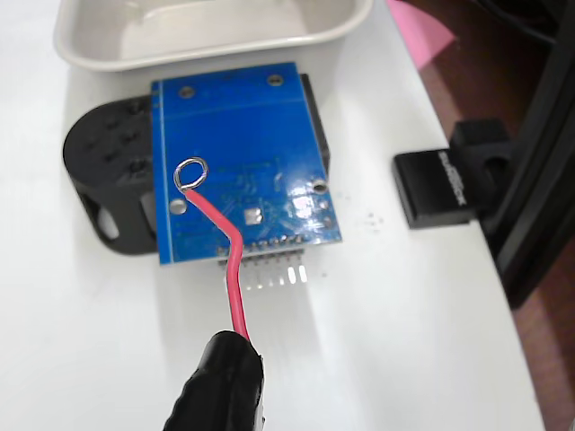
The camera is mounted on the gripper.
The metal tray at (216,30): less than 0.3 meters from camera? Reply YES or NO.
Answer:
NO
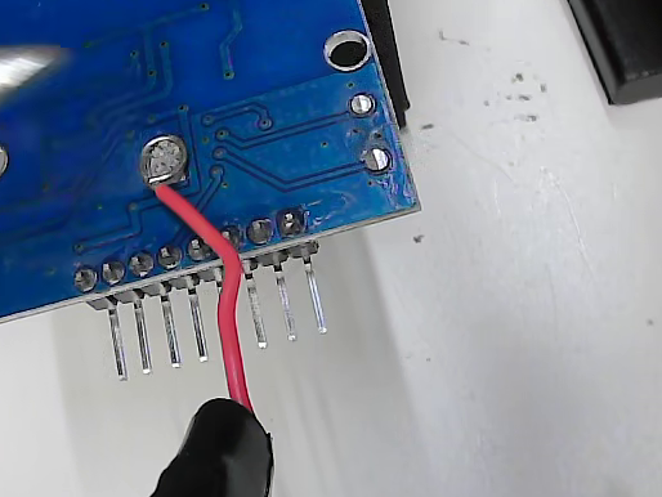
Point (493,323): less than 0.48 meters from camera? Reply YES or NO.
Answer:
YES
